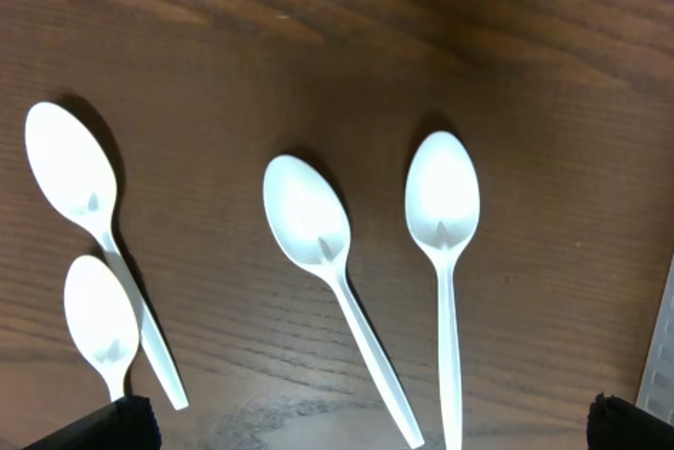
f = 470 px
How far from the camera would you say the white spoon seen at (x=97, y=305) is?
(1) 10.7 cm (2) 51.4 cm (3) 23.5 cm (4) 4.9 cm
3
